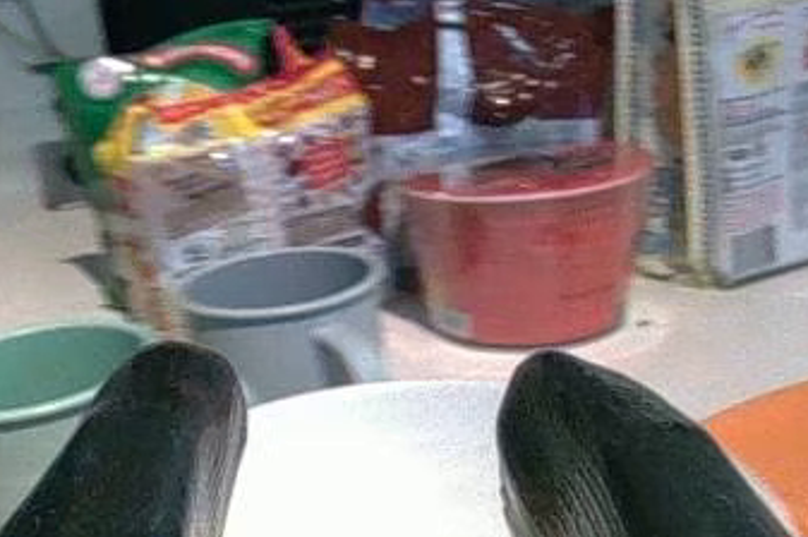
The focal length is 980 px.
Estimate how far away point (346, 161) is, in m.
0.534
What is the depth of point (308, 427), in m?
0.290
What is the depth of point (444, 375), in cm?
47.3
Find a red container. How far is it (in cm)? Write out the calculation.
Pixel: (521, 243)
Endpoints: (420, 269), (635, 235)
Apparent size = sqrt((635 - 420)^2 + (269 - 235)^2) = 218 px
Physical size ≈ 10.7 cm
Distance from the camera = focal length * physical size / apparent size = 980 * 10.7 / 218 = 48.1 cm
